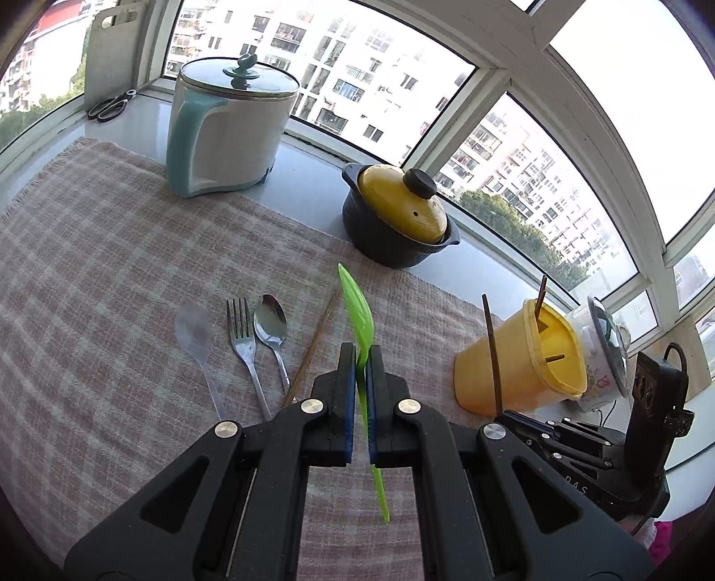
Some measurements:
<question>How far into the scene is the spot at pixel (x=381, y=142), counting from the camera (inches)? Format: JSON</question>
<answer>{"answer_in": 20.2}</answer>
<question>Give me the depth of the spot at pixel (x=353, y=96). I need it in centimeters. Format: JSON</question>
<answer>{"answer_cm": 44.6}</answer>
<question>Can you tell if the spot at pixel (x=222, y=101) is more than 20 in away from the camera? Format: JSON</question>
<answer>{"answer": false}</answer>
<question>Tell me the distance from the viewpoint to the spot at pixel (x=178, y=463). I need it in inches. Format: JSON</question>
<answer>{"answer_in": 1.9}</answer>
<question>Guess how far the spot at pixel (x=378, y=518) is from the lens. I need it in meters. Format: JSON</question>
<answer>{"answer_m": 0.193}</answer>
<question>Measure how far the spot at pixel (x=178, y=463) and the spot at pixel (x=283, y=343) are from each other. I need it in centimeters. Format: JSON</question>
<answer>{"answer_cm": 21.6}</answer>
